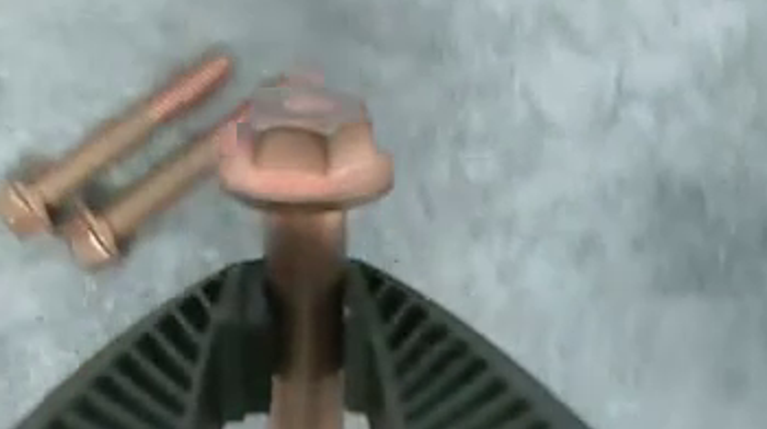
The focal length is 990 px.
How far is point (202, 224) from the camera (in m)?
0.277
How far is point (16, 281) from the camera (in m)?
0.266
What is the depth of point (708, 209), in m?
0.301
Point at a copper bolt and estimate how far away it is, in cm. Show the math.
Position in the image: (31, 200)
Opposite edges: (7, 223), (210, 52)
Span in pixels = √((210 - 7)² + (223 - 52)²) = 265 px
Physical span ≈ 7.2 cm
Distance = focal length · physical span / span in pixels = 990 · 7.2 / 265 = 26.9 cm
